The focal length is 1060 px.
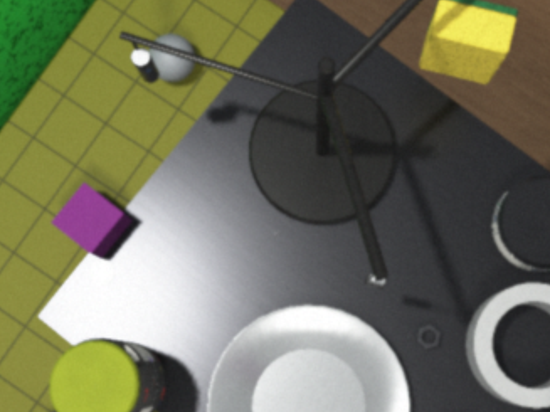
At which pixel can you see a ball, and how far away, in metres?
(172, 64), 0.969 metres

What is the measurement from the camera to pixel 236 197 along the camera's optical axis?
3.239ft

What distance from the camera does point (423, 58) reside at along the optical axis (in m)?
0.90

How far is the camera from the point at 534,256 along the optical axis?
3.066ft

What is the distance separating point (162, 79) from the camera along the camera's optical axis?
3.242ft

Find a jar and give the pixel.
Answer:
(106,384)

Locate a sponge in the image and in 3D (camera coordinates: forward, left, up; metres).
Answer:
(468, 37), at (0.827, -0.153, 0.133)

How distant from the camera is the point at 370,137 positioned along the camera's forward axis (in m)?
0.98

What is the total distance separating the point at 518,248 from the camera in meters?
0.94

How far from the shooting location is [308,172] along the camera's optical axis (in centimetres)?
97.4

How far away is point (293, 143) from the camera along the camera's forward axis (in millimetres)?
979
